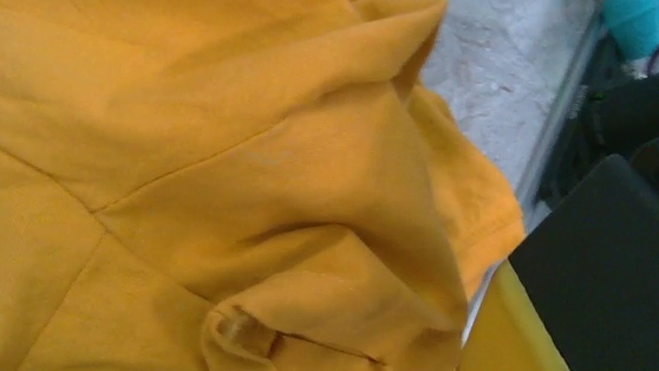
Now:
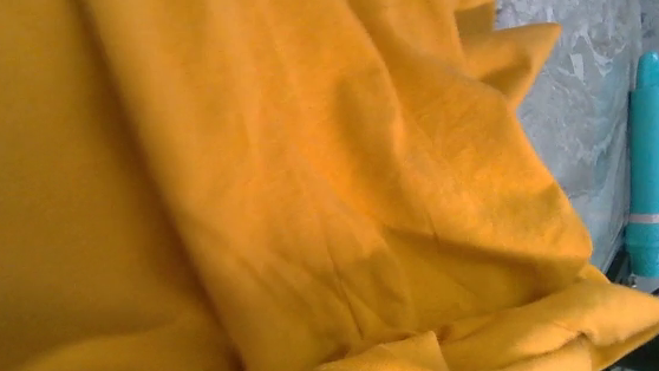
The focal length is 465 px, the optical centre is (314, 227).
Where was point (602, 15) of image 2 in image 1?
out of view
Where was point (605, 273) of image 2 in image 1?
[583, 70]
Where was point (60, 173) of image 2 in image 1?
out of view
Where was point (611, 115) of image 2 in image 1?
out of view
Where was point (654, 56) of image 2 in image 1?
out of view
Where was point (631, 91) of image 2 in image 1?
out of view
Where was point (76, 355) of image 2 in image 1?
out of view
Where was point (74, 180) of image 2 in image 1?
out of view
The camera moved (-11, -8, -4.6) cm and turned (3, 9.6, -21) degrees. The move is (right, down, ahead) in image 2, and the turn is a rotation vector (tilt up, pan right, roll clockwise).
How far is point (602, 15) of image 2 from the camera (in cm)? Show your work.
In image 1: out of view, so can't triangulate
Depth ≈ 40.0 cm
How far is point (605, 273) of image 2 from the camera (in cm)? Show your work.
In image 1: (583, 70)
Lens distortion: small
With the camera's turn undone = (583, 70) rotated by (-3, -9.6, 21) degrees = (516, 191)
Parallax in x = 516 - 605 = -89 px
Pixels from centre = 516 - 314 = 202 px
Depth = (focal length · move right - pixels from centre · move ahead) / parallax = (465 · (-11) - 202 · (-4.6)) / (-89) = (-5115 - (-929.2)) / (-89) = -4185.8 / (-89) = 47.0 cm
